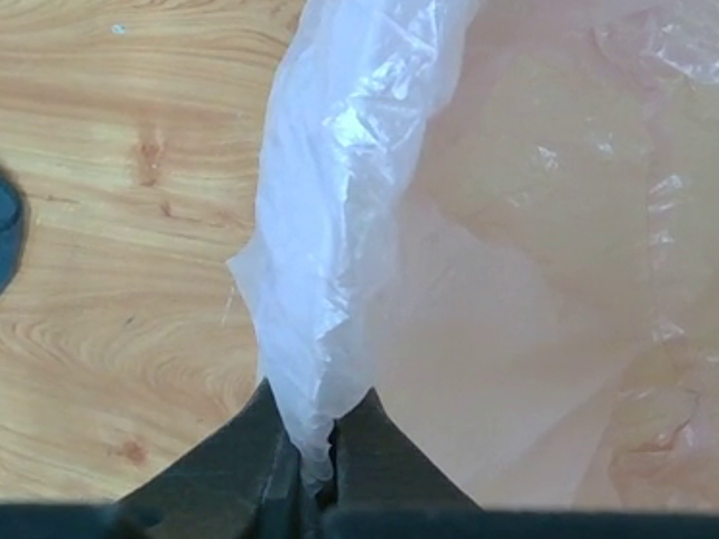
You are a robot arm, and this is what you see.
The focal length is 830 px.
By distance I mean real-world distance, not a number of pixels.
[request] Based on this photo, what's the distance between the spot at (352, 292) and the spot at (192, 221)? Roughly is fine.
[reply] 38 centimeters
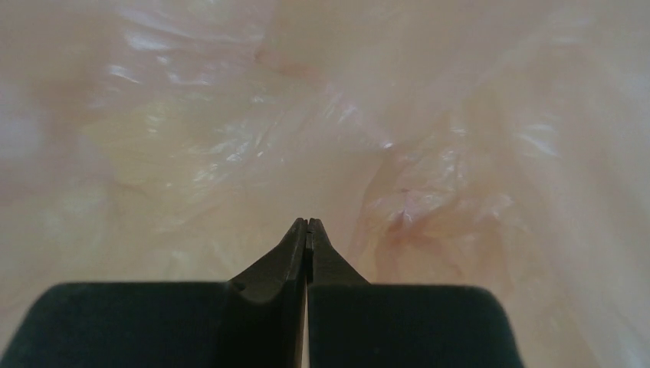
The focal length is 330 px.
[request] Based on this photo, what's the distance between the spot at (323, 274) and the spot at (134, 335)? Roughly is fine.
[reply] 6 centimeters
